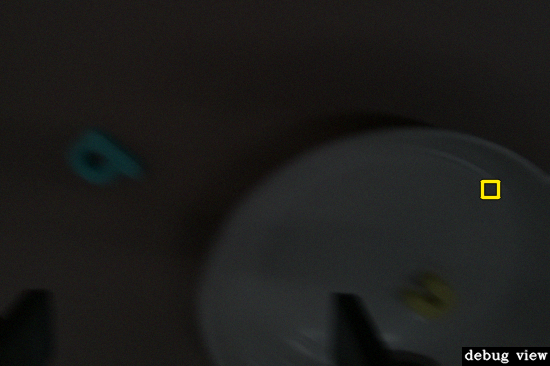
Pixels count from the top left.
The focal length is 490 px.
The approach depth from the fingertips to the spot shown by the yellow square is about 0.09 m.
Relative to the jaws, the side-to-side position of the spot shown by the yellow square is 0.15 m to the right.
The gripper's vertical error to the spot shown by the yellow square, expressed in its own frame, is 0.02 m up.
